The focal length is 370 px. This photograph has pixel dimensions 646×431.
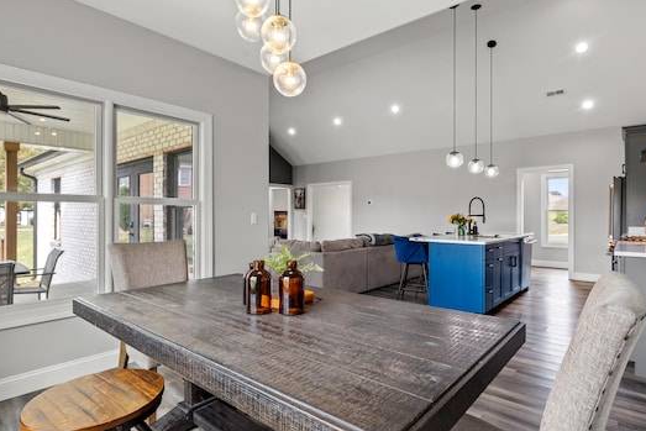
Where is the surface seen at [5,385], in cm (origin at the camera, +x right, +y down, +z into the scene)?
(-202, 109, 229)

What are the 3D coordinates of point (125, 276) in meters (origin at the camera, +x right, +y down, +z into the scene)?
(-1.17, 0.36, 2.14)

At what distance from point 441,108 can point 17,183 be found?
6.84 metres

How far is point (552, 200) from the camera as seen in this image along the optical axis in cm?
849

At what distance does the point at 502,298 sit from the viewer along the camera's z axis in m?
4.61

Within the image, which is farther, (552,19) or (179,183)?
(552,19)

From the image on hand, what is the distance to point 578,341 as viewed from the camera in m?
0.79

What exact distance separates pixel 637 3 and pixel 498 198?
3.68 m

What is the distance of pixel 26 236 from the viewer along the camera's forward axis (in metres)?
2.50

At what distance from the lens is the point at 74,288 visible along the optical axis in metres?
2.72

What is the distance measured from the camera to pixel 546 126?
695cm

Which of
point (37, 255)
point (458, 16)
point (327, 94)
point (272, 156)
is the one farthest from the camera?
point (272, 156)

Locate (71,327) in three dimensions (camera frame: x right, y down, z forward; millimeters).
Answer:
(-1819, 812, 2610)

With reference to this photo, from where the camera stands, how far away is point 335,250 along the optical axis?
497 centimetres

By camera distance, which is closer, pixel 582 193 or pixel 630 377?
pixel 630 377

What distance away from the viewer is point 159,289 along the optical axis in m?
1.98

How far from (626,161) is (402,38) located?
4013mm

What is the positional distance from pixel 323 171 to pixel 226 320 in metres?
9.16

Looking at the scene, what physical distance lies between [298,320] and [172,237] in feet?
7.44

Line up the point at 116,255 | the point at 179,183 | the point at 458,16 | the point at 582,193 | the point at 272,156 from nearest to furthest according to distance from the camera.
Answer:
the point at 116,255, the point at 179,183, the point at 458,16, the point at 582,193, the point at 272,156

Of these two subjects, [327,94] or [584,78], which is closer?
[584,78]

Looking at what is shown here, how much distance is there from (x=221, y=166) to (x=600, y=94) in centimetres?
624

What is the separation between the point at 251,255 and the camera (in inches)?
149
